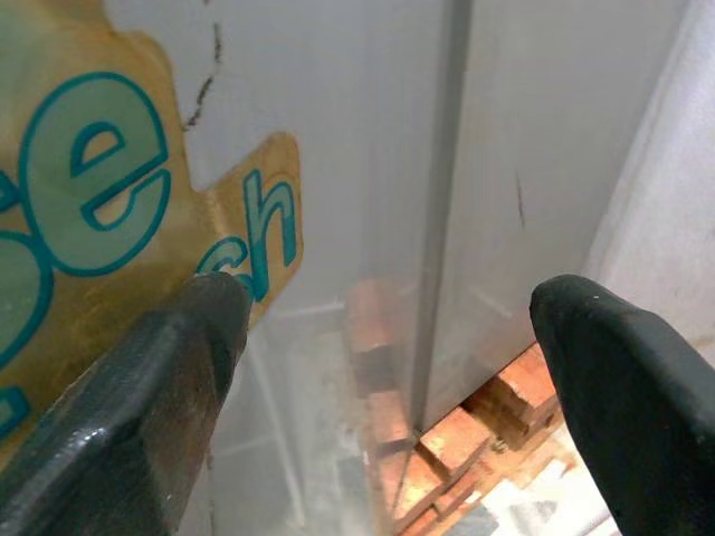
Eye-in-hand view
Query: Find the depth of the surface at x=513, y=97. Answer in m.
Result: 0.360 m
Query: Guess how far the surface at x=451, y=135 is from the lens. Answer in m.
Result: 0.333 m
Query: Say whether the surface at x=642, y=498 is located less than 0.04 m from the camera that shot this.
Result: No
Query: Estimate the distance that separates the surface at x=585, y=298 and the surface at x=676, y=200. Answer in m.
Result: 0.729 m
